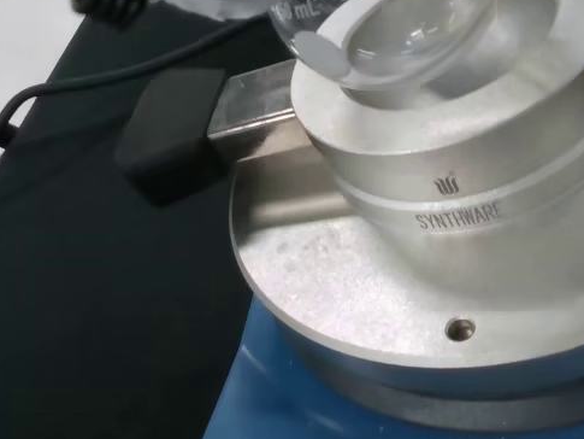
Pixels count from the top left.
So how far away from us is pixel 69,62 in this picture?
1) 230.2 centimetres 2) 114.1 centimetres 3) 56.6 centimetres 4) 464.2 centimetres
3
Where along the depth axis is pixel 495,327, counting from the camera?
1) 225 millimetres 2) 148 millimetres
2
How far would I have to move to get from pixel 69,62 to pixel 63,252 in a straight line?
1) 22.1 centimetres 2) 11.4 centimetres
1
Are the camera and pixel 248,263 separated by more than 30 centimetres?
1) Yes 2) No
2
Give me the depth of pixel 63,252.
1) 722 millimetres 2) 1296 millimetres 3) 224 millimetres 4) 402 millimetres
4
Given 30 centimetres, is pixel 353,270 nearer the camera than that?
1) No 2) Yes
2
